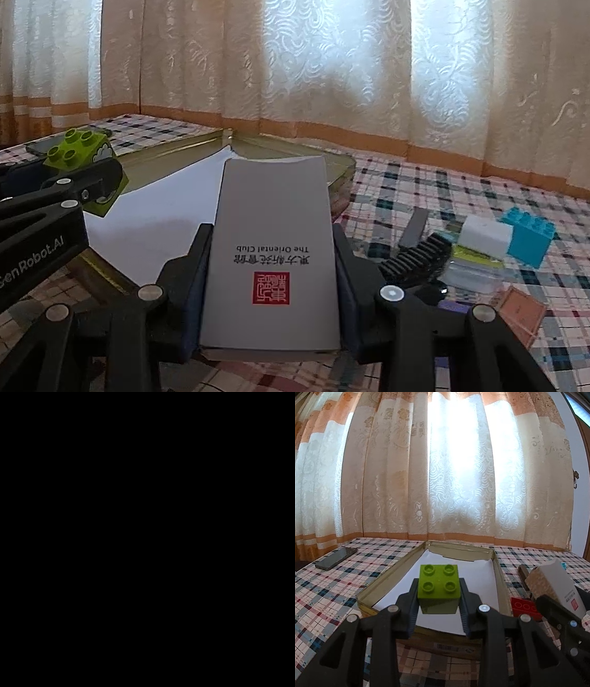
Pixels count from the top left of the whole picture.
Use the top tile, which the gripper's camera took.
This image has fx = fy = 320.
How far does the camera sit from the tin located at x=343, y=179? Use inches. 13 in
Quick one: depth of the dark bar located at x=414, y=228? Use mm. 266 mm
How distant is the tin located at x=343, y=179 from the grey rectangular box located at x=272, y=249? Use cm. 24 cm
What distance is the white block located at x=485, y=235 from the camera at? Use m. 0.20 m
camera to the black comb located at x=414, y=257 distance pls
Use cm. 18 cm
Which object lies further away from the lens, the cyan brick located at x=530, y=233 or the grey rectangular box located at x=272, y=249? the cyan brick
